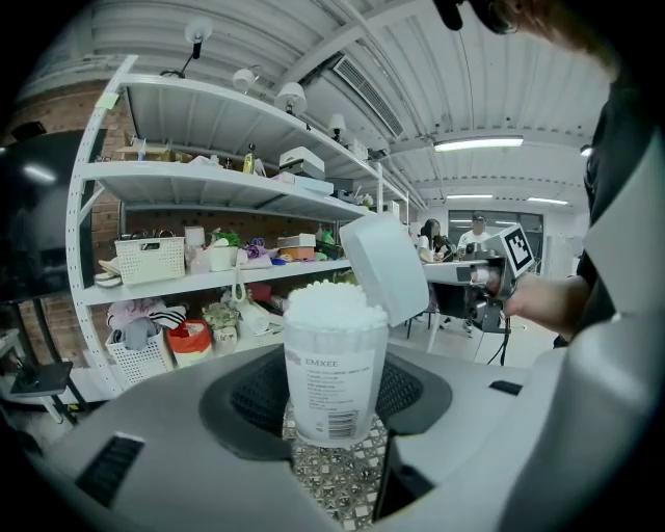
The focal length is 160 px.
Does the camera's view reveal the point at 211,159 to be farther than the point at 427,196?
No

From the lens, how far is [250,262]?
657 mm

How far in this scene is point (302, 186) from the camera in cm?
76.8

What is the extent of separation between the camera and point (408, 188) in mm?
3044

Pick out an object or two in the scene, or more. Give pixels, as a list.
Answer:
- cotton swab container [333, 352]

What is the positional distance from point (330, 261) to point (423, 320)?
79.28 inches

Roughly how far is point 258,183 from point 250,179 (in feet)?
0.118

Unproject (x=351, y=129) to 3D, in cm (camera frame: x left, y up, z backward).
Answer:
(-28.0, 159.4, -147.7)

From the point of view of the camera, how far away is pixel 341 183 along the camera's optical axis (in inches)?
38.87

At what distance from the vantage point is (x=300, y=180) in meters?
0.756

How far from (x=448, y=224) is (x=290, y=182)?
5.717 m

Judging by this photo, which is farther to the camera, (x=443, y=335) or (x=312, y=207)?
(x=443, y=335)

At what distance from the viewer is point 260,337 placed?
2.078 feet

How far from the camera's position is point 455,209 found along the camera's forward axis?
165.23 inches

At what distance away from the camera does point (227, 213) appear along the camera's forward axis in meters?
1.023

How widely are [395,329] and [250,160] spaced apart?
2276 millimetres

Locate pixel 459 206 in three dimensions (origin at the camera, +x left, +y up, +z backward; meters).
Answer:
(-4.338, 1.972, -4.086)

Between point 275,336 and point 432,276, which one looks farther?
point 275,336
